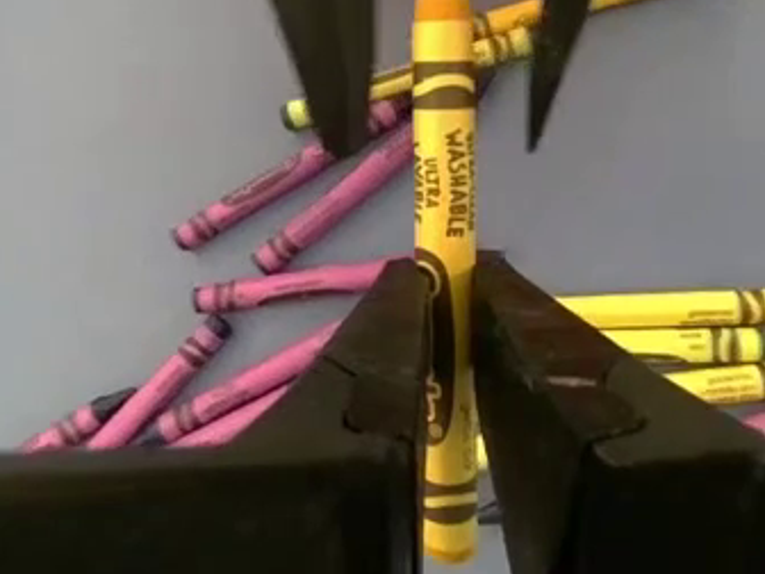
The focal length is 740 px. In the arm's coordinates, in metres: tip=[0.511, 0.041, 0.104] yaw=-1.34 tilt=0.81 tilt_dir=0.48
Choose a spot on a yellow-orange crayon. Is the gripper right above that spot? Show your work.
Yellow-orange crayon: pixel (438, 115)
Spot straight below the gripper: (507, 395)
Gap right in the picture ≈ 0.003 m
Gap up in the picture ≈ 0.021 m
Picture right, in the arm's axes = (cos(yaw), sin(yaw)) = (cos(-1.34), sin(-1.34)) = (0.229, -0.973)
Picture up, in the arm's axes = (-sin(yaw), cos(yaw)) = (0.973, 0.229)
Move = gap right × picture right + gap up × picture up = 0.003 × (0.229, -0.973) + 0.021 × (0.973, 0.229) = (0.021, 0.002) m
Target = tip + move = (0.511, 0.041) + (0.021, 0.002) = (0.532, 0.043) m
Distance to move = √(0.021² + 0.002²) = 0.021 m
Lined up (within 0.02 m)? 0.021 ≥ 0.02, so no
